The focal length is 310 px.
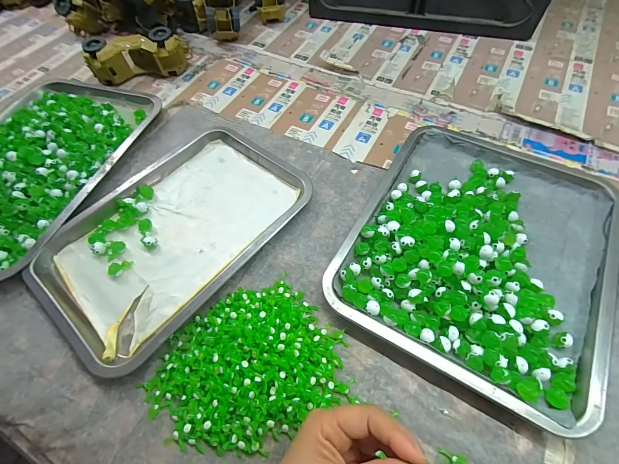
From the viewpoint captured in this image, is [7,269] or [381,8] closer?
[7,269]

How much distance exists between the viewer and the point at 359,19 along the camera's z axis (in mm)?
631

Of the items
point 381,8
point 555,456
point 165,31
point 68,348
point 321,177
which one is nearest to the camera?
point 555,456

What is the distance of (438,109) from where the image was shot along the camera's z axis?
485mm

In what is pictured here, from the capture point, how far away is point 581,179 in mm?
384

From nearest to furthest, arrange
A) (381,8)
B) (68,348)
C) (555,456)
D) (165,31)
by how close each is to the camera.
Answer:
1. (555,456)
2. (68,348)
3. (165,31)
4. (381,8)

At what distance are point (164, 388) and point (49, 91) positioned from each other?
0.554m

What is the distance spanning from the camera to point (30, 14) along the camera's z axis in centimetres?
71.6

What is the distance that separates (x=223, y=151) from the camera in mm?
458

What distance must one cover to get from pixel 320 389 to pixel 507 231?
0.259 meters

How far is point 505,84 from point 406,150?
249 millimetres

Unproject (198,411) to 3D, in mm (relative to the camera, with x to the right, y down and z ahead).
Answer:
(-99, 161, 275)

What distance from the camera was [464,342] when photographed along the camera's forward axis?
0.291 meters

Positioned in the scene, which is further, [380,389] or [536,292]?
[536,292]

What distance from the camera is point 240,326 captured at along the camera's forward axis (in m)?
0.303

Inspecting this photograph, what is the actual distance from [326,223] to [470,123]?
0.940ft

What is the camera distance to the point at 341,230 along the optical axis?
1.253 feet

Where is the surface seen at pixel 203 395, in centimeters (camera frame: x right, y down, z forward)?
(-9.7, 15.0, 28.0)

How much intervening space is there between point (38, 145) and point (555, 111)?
780 millimetres

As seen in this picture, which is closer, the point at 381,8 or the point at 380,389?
the point at 380,389

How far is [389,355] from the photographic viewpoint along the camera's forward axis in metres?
0.304

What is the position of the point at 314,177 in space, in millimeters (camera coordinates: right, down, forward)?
(7, -76, 426)

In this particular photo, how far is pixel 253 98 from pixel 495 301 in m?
0.465
